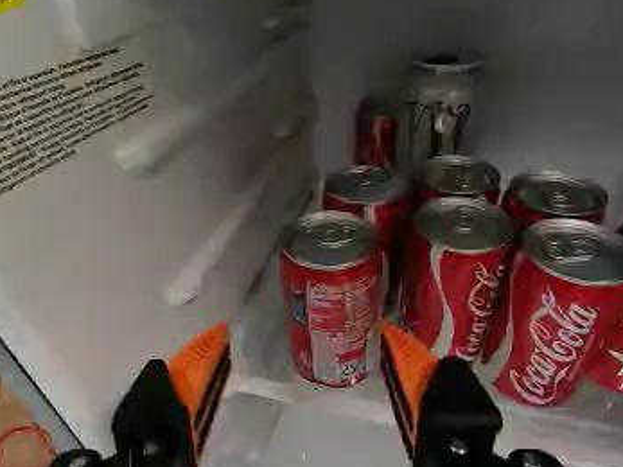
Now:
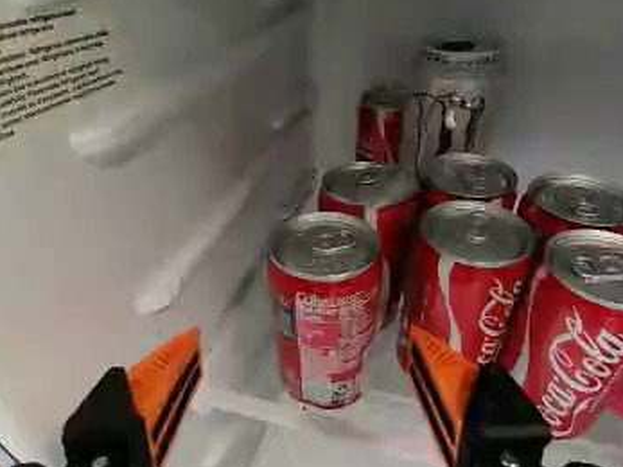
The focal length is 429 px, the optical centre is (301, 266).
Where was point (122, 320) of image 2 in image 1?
[154, 312]
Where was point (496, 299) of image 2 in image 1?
[482, 281]
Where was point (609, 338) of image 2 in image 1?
[579, 311]
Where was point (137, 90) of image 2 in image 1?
[165, 111]
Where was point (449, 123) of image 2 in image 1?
[438, 128]
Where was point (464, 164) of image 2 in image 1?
[451, 164]
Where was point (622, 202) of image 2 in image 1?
[592, 193]
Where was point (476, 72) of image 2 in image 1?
[461, 82]
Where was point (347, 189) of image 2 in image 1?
[347, 190]
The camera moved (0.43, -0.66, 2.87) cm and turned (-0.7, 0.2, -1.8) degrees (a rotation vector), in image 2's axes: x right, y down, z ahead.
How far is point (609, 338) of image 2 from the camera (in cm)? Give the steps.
Same point in image 1: (579, 311)
Lens distortion: small
Without the rotation = (579, 311) rotated by (0.7, -0.2, 1.8) degrees = (575, 314)
Parallax in x = 575 - 609 = -34 px
Pixels from centre = 575 - 301 = 274 px
Depth = (focal length * move right - pixels from centre * move ahead) / parallax = (429 * 0.43 - 274 * 2.87) / (-34) = (184.47 - 786.38) / (-34) = -601.91 / (-34) = 17.7 cm
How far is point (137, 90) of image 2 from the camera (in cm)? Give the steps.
Same point in image 1: (165, 111)
Lens distortion: small
Without the rotation = (165, 111) rotated by (0.7, -0.2, 1.8) degrees = (168, 101)
Parallax in x = 168 - 137 = 31 px
Pixels from centre = 168 - 301 = -133 px
Depth = (focal length * move right - pixels from centre * move ahead) / parallax = (429 * 0.43 - (-133) * 2.87) / 31 = (184.47 - (-381.71)) / 31 = 566.18 / 31 = 18.3 cm
